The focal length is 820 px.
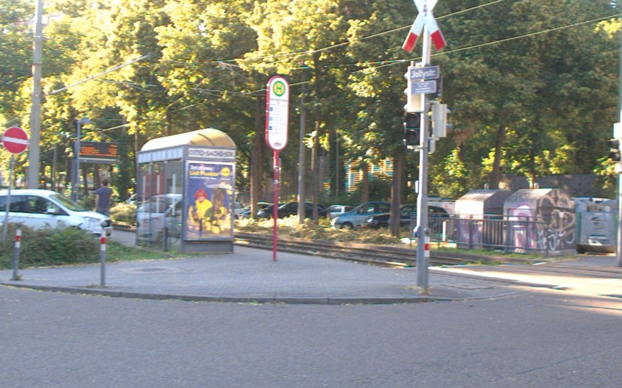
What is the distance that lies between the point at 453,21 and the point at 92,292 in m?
18.6

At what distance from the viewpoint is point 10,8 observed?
37674mm

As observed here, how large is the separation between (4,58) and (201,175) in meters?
20.5

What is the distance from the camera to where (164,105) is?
159 feet

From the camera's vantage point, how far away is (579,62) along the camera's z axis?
3034 cm

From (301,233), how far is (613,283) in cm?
1833

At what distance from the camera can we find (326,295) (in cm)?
1202

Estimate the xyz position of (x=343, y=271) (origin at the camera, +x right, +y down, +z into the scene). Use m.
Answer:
(0.64, 1.49, 16.43)

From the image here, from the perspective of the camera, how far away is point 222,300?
11.8 meters

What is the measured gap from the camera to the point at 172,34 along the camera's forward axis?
123ft

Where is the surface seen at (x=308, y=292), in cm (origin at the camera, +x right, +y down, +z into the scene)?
(-3, 142, 1234)

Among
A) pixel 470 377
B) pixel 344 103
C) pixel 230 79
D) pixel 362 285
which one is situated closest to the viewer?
pixel 470 377

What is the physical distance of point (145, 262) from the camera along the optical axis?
18.2 meters

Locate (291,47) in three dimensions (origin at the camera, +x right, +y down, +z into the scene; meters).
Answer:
(-0.68, -4.89, 28.58)

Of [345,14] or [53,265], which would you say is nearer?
[53,265]

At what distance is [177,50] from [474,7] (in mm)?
14382

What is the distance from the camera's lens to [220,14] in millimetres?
36306

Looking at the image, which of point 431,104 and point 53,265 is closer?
point 53,265

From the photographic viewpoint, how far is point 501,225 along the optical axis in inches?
941

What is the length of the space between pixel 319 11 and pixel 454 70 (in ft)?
15.4

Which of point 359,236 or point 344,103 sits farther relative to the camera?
point 344,103

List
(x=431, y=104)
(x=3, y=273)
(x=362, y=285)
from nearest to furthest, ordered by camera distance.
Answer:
(x=362, y=285) → (x=3, y=273) → (x=431, y=104)

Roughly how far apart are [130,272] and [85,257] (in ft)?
9.07
